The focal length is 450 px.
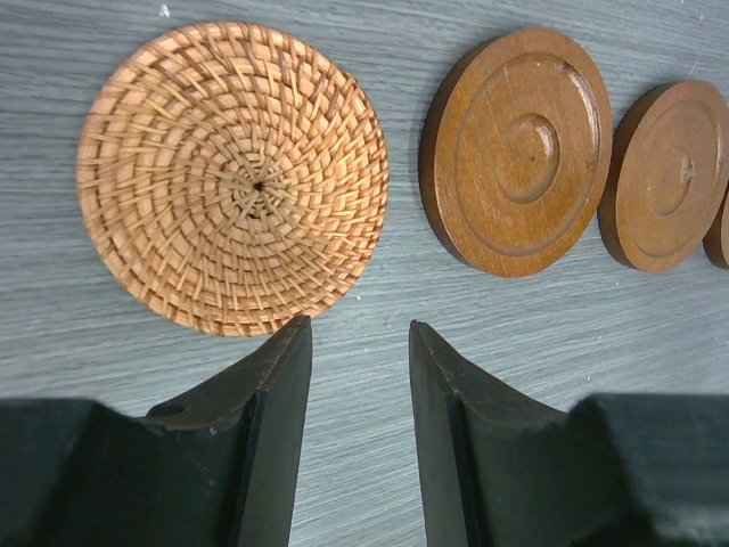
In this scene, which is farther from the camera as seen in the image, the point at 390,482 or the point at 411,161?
the point at 390,482

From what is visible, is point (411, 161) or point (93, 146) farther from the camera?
point (411, 161)

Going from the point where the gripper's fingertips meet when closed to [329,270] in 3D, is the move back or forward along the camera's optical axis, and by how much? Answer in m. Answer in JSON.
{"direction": "forward", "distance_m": 0.024}

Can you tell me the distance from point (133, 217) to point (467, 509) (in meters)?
0.12

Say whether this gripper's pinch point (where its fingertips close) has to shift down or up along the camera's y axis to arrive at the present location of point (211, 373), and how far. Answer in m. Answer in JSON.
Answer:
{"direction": "down", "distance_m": 0.020}

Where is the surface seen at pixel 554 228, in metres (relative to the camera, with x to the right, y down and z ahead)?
(0.094, -0.023, 0.222)

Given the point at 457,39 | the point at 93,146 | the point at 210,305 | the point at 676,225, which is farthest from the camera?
the point at 676,225

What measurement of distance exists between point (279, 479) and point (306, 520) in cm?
13.7

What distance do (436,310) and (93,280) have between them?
5.54 inches

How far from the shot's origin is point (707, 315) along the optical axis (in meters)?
0.34

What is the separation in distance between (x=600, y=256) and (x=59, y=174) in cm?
26.2

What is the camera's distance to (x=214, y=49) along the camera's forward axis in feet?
0.45

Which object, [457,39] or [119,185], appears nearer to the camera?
[119,185]

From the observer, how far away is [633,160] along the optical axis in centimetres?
23.5

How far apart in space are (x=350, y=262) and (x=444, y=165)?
55mm

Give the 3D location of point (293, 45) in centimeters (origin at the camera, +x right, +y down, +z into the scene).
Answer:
(-2.3, -7.6, 14.6)

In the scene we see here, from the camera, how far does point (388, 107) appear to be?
175 mm

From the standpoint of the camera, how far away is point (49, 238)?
0.442 feet

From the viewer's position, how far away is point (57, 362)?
0.474 feet

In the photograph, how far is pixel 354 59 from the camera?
0.16 metres

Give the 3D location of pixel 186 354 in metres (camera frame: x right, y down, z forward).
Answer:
(-0.065, 0.029, 0.163)

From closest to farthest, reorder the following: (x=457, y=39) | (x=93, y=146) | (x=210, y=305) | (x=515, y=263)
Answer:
(x=93, y=146) → (x=210, y=305) → (x=457, y=39) → (x=515, y=263)

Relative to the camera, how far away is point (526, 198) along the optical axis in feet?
0.70

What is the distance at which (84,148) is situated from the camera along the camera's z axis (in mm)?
128

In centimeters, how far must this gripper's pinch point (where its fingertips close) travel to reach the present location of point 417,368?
3.4

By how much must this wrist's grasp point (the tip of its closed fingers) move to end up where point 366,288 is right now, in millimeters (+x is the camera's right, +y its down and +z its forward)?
(3, -11, 42)

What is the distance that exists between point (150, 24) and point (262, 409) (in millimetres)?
122
